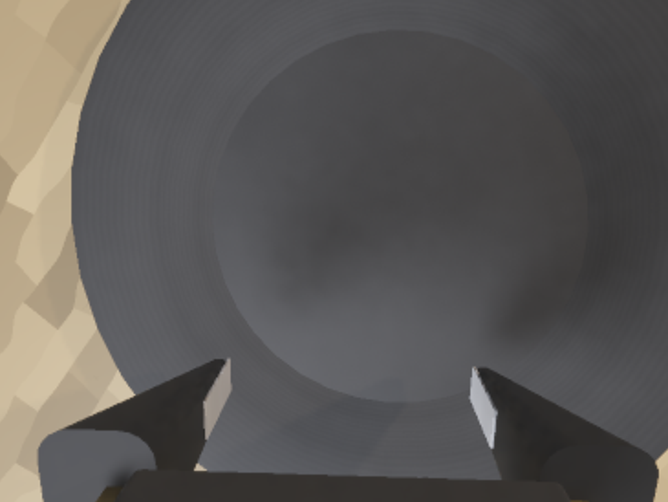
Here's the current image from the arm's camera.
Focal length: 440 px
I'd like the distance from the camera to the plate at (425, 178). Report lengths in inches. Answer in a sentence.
The z-distance from the camera to the plate at (425, 178) is 6.7 inches.

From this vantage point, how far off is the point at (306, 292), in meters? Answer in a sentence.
The point at (306, 292) is at a depth of 0.187 meters.

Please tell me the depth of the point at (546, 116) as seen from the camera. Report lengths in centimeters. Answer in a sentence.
Looking through the camera, the point at (546, 116) is about 15.7 centimeters away.

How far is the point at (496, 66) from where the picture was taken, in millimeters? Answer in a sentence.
The distance from the camera to the point at (496, 66) is 157 millimeters.

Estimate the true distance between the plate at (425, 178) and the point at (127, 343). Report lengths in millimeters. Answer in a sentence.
The segment joining the plate at (425, 178) and the point at (127, 343) has a length of 141 millimeters.

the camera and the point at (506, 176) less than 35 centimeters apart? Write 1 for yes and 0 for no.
1

